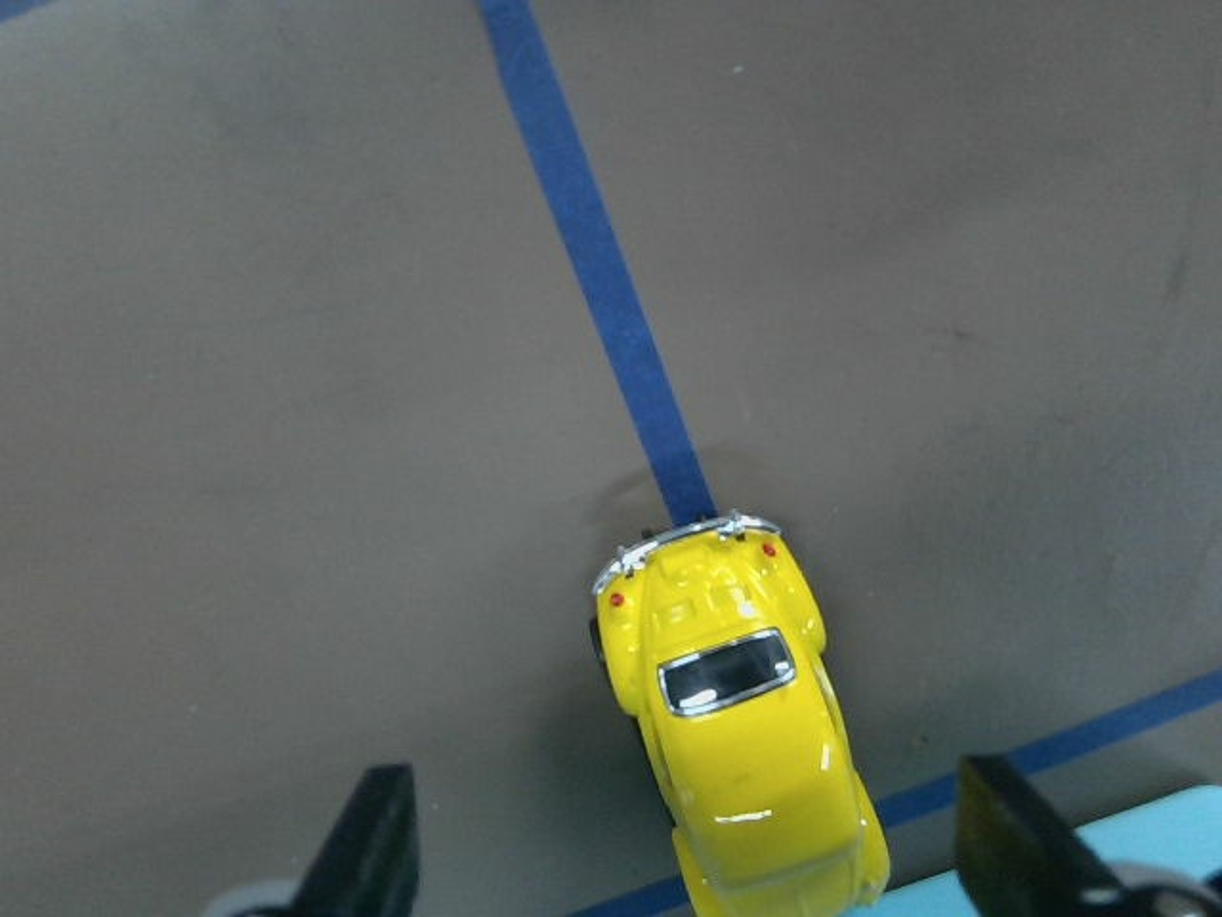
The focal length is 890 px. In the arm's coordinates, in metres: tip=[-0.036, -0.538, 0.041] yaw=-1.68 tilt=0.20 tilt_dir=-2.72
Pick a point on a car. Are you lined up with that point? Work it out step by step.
Car: at (707, 629)
Spot straight below the gripper: (670, 741)
Gap right in the image: about 0.009 m
Gap up in the image: about 0.019 m
Image right, in the arm's axes = (cos(yaw), sin(yaw)) = (cos(-1.68), sin(-1.68)) = (-0.109, -0.994)
Image up, in the arm's axes = (-sin(yaw), cos(yaw)) = (0.994, -0.109)
Move = gap right * image right + gap up * image up = 0.009 * (-0.109, -0.994) + 0.019 * (0.994, -0.109) = (0.018, -0.011) m
Target = tip + move = (-0.036, -0.538) + (0.018, -0.011) = (-0.018, -0.549) m
Length of the move = sqrt(0.018^2 + (-0.011)^2) = 0.021 m
Lined up (within 0.02 m)? 0.021 >= 0.02, so no
